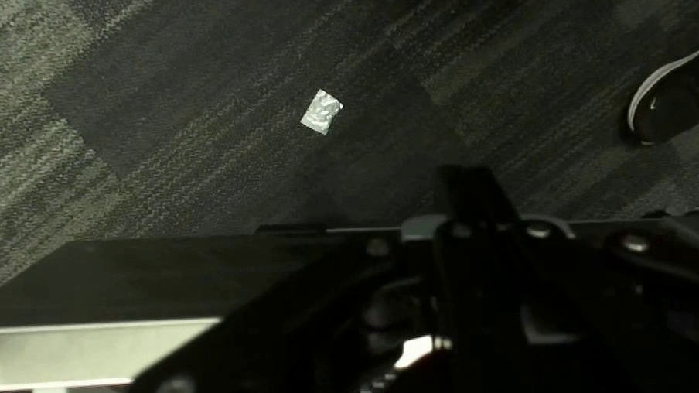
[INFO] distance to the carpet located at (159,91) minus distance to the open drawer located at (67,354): 80.7 centimetres
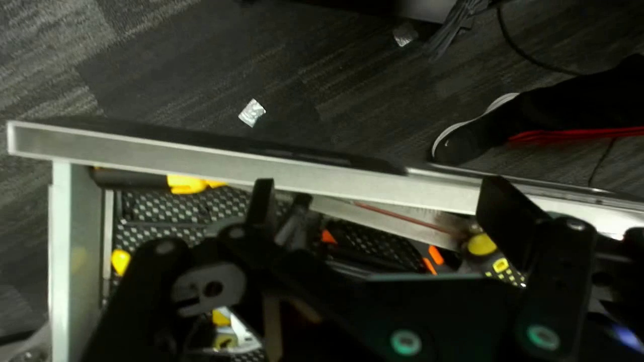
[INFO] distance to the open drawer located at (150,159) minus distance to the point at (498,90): -84.1 centimetres
